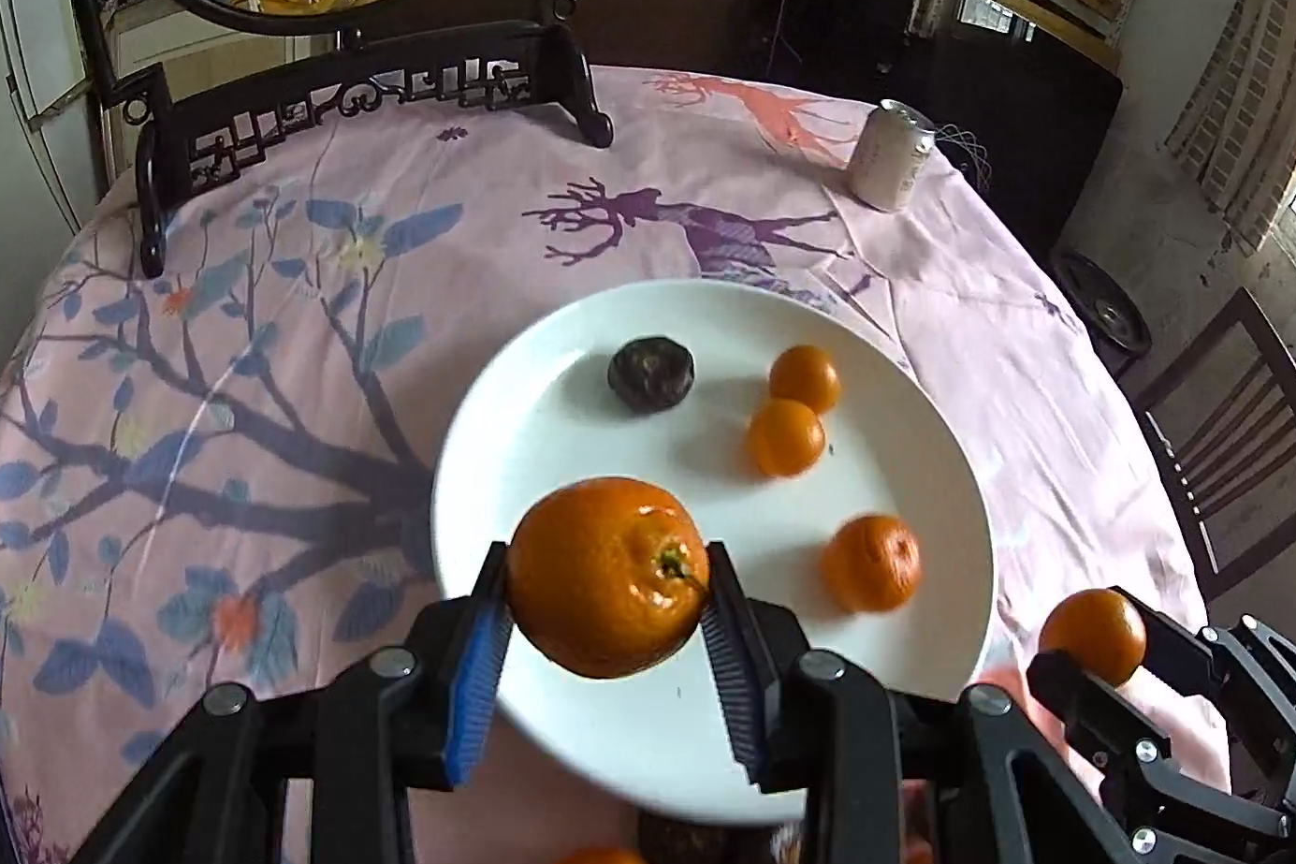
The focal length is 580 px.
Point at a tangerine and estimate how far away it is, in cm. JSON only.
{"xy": [606, 560], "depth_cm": 9.6}
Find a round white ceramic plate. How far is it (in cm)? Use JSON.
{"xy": [539, 420], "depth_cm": 26.2}
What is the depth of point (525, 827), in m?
0.17
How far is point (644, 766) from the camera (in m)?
0.17
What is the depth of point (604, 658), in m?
0.10
